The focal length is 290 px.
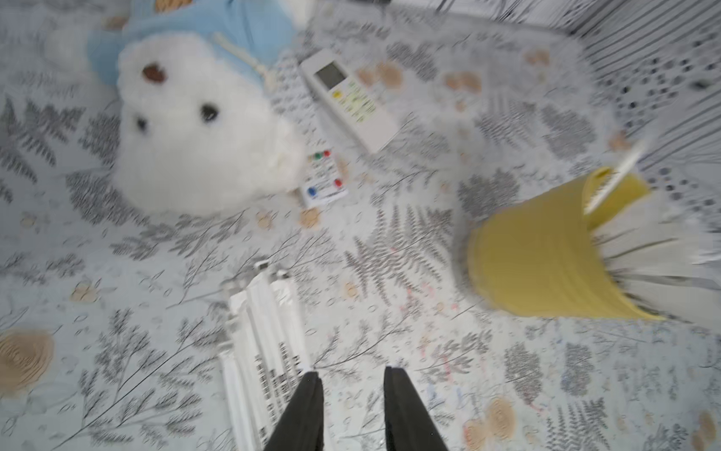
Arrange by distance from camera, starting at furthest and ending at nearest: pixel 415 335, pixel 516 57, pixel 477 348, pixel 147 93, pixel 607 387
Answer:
pixel 516 57, pixel 607 387, pixel 477 348, pixel 415 335, pixel 147 93

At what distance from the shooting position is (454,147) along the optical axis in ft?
1.307

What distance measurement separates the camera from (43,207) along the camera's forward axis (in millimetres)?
216

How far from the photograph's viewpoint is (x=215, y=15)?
0.655ft

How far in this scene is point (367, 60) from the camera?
1.244 feet

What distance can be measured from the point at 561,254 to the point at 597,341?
28.7cm

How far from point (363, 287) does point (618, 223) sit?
209 millimetres

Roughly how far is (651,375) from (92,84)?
0.759m

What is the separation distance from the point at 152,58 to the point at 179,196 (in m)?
0.082

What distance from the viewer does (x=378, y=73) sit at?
380 millimetres

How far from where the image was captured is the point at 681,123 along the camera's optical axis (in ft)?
1.801

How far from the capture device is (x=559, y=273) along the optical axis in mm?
222

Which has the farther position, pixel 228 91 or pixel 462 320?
pixel 462 320

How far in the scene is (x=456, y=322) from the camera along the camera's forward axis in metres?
0.331

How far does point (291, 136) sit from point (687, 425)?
65.9cm

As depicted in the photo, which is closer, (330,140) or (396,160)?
(330,140)

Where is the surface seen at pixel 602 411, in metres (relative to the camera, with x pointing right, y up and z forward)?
(0.306, -0.221, 0.380)

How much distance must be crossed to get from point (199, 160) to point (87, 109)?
151 mm

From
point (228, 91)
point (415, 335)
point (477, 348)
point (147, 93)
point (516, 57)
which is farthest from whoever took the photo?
point (516, 57)

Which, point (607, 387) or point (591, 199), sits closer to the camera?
point (591, 199)

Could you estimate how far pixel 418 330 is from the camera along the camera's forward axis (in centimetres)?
31.1

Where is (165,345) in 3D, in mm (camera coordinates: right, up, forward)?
(-155, -89, 225)

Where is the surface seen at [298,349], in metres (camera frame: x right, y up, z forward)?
(-0.055, -0.102, 0.254)
